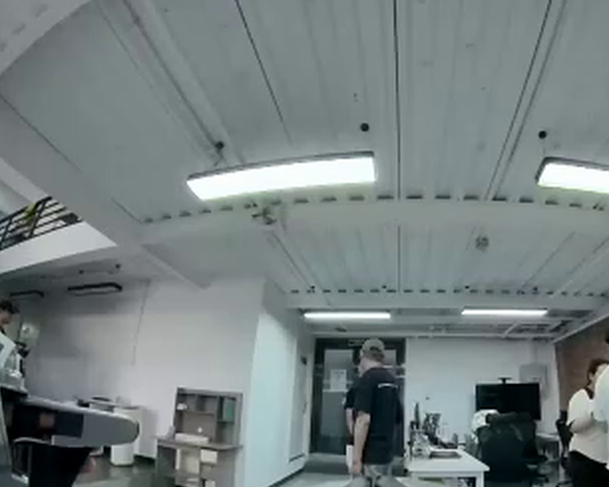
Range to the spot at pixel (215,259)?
Close to 390 cm.
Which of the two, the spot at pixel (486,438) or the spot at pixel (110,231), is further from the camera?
The spot at pixel (110,231) is farther.
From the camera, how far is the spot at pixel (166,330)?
I'd say 402 cm.
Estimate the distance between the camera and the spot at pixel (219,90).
Approximately 188 cm.
